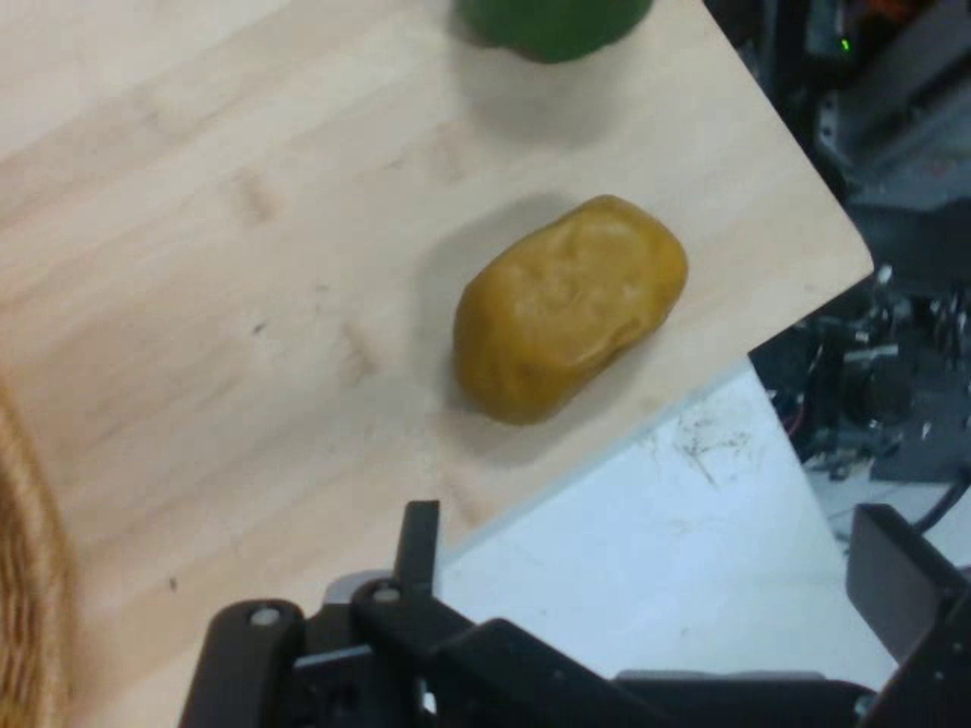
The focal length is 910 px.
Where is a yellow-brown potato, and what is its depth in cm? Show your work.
Location: (571, 308)
Edge pixels: (460, 388), (662, 223)
Size in pixels = sqrt((662 - 460)**2 + (388 - 223)**2) = 261 px
Physical size ~ 9.1 cm
Depth = focal length * physical size / size in pixels = 910 * 9.1 / 261 = 31.7 cm
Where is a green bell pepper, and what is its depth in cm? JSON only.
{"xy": [554, 23], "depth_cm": 33.4}
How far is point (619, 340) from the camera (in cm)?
30.9
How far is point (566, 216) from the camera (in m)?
0.320
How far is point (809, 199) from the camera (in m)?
0.369
